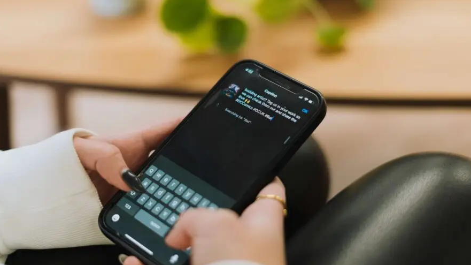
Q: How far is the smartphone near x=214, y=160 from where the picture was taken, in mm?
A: The smartphone near x=214, y=160 is at a depth of 510 millimeters.
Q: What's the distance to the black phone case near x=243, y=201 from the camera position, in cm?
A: In this image, the depth of the black phone case near x=243, y=201 is roughly 48.8 centimeters.
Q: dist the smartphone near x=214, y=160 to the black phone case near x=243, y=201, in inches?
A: The smartphone near x=214, y=160 and the black phone case near x=243, y=201 sit about 1.3 inches from each other.
